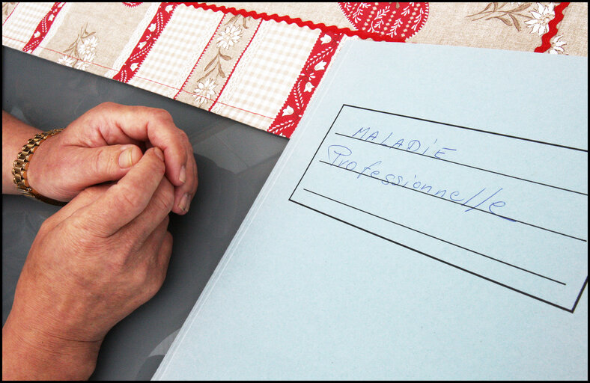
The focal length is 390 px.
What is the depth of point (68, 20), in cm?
43.6
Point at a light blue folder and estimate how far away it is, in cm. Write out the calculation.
Location: (411, 230)
Opposite edges: (153, 376), (585, 113)
Span in the image = sqrt((585 - 153)^2 + (376 - 113)^2) = 506 px
True span: about 26.8 cm
Distance from the camera = focal length * true span / span in the image = 390 * 26.8 / 506 = 20.7 cm
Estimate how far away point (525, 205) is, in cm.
19.3
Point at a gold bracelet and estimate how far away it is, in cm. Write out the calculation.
Location: (24, 167)
Opposite edges: (29, 197), (35, 135)
Span in the image = sqrt((35 - 29)^2 + (197 - 135)^2) = 62 px
True span: about 5.6 cm
Distance from the camera = focal length * true span / span in the image = 390 * 5.6 / 62 = 35.2 cm
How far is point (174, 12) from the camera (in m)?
0.381
